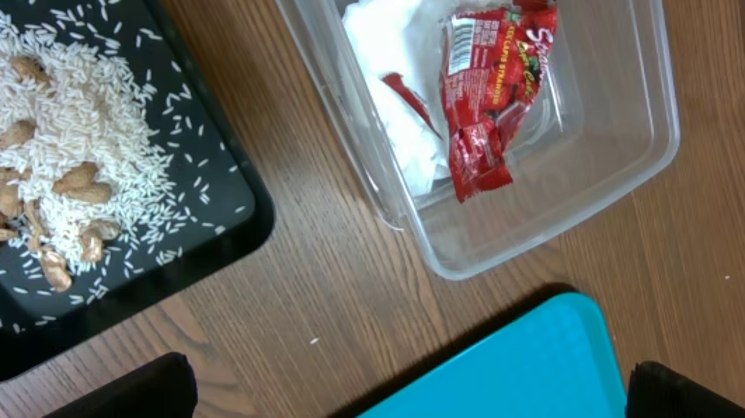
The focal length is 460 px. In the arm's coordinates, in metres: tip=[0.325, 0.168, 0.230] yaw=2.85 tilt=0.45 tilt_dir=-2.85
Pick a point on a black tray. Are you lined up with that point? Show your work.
Black tray: pixel (56, 321)
Where the gripper would land: (282, 196)
Gap right in the picture ≈ -0.138 m
Gap up in the picture ≈ -0.071 m
Picture right, in the arm's axes = (cos(yaw), sin(yaw)) = (cos(2.85), sin(2.85)) = (-0.958, 0.287)
Picture up, in the arm's axes = (-sin(yaw), cos(yaw)) = (-0.287, -0.958)
Move = gap right × picture right + gap up × picture up = -0.138 × (-0.958, 0.287) + (-0.071) × (-0.287, -0.958) = (0.153, 0.028) m
Target = tip + move = (0.325, 0.168) + (0.153, 0.028) = (0.478, 0.196) m
Length of the move = √(0.153² + 0.028²) = 0.156 m
Lined up (within 0.02 m)? 0.156 ≥ 0.02, so no
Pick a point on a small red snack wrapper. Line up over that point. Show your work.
Small red snack wrapper: pixel (500, 39)
Where the gripper would land: (282, 196)
Gap right in the picture ≈ 0.121 m
Gap up in the picture ≈ 0.099 m
Picture right, in the arm's axes = (cos(yaw), sin(yaw)) = (cos(2.85), sin(2.85)) = (-0.958, 0.287)
Picture up, in the arm's axes = (-sin(yaw), cos(yaw)) = (-0.287, -0.958)
Move = gap right × picture right + gap up × picture up = 0.121 × (-0.958, 0.287) + 0.099 × (-0.287, -0.958) = (-0.144, -0.060) m
Target = tip + move = (0.325, 0.168) + (-0.144, -0.060) = (0.181, 0.108) m
Length of the move = √((-0.144)² + (-0.060)²) = 0.156 m
Lined up to begin with (within 0.02 m)? 0.156 ≥ 0.02, so no
